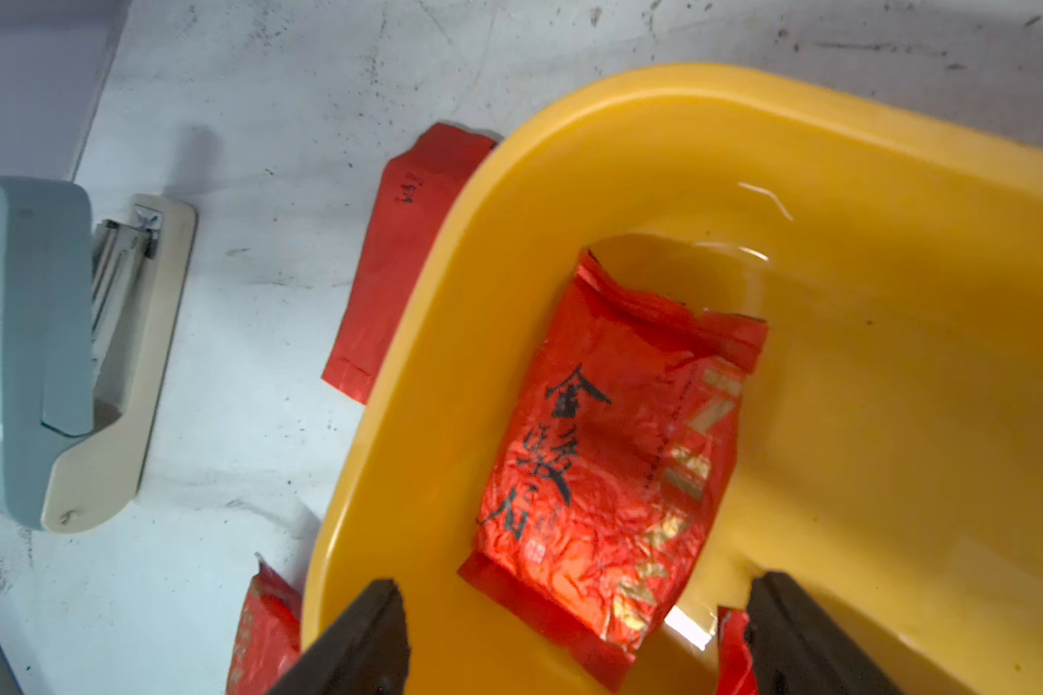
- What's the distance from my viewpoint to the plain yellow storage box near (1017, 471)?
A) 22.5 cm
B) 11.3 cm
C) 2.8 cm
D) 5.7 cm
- B)
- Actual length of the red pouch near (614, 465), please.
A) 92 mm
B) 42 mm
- A)
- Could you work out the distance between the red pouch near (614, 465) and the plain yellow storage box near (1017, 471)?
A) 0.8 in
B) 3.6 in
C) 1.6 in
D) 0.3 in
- B)
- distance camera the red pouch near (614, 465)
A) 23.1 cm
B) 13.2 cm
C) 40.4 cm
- B)
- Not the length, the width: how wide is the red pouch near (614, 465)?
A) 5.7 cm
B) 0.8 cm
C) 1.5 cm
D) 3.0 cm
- A)
